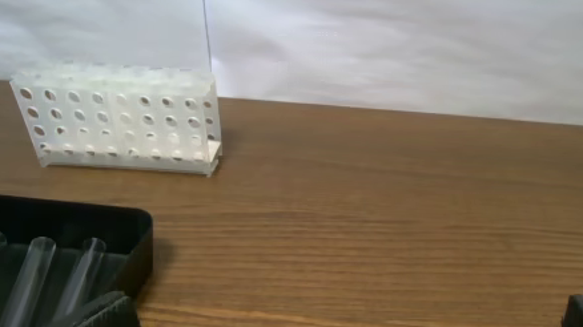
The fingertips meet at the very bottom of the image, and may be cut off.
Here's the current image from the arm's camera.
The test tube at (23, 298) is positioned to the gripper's left.
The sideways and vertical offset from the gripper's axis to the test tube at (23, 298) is 229 mm left and 137 mm down.
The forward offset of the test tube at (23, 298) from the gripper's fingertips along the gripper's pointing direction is 151 mm.
